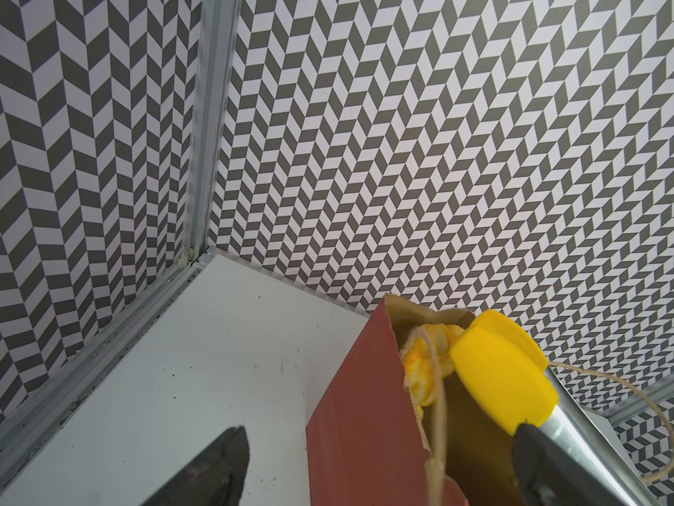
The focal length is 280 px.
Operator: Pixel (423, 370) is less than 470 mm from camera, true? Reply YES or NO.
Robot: YES
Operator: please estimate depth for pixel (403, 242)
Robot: 520 mm
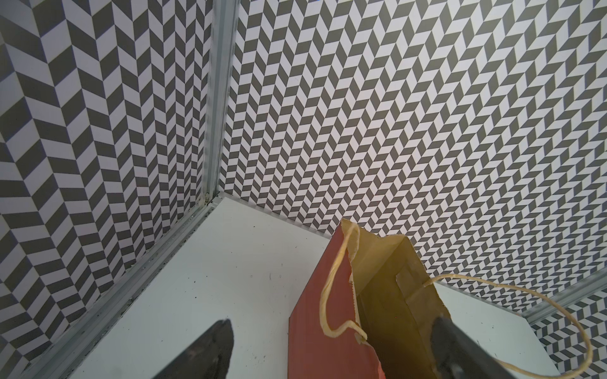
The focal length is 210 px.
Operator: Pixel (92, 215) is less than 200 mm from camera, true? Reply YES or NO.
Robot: NO
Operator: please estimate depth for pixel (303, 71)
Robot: 412 mm
